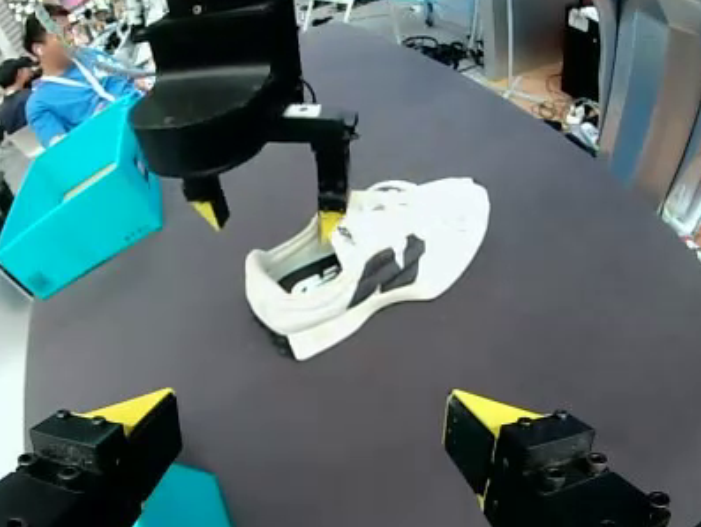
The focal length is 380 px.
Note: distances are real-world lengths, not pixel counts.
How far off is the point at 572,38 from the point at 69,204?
7.565 ft

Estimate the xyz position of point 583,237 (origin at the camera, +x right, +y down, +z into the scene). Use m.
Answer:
(0.293, -0.030, 0.402)

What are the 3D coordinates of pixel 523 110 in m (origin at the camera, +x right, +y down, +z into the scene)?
(0.312, -0.265, 0.572)

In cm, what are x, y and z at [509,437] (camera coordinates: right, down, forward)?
(3.6, 3.8, 7.1)

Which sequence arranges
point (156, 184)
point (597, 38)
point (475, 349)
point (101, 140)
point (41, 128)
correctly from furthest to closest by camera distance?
point (597, 38), point (41, 128), point (101, 140), point (156, 184), point (475, 349)

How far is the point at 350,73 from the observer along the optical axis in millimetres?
761

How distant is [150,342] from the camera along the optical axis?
1.414 feet

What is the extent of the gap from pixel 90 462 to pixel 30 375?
0.615 meters

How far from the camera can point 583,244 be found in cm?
39.7

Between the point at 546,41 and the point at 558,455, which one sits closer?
the point at 558,455

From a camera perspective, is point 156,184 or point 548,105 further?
point 548,105

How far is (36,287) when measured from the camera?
0.500 meters

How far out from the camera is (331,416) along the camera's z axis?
0.343m

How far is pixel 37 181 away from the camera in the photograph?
0.629 m

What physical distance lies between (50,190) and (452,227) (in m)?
0.889

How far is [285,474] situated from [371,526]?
0.317ft

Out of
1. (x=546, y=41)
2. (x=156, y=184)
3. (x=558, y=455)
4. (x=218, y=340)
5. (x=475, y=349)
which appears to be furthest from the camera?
(x=546, y=41)

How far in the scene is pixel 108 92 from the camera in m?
1.142

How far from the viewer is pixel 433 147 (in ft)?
1.802

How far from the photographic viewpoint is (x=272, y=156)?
618mm

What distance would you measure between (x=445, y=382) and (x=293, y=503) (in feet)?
0.605

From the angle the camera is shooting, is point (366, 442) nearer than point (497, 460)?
No

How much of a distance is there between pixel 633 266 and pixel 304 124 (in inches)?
16.36
